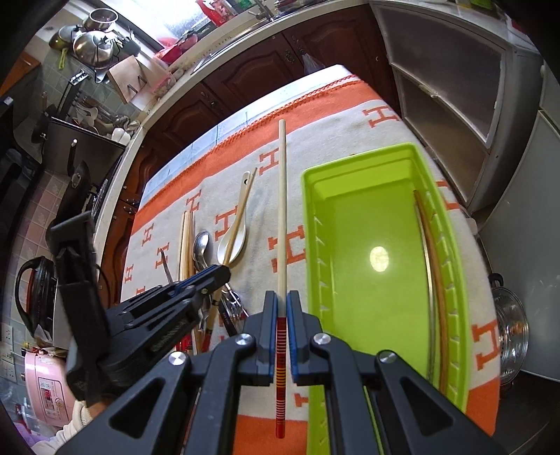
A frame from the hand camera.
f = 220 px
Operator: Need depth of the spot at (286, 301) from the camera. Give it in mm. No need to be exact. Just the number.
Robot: 114
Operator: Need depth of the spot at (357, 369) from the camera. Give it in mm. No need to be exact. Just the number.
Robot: 60
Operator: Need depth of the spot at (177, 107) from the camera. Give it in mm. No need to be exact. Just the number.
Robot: 696
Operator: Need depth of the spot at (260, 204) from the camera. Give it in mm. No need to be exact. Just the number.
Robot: 280
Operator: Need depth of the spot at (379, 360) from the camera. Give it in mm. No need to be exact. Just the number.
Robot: 63
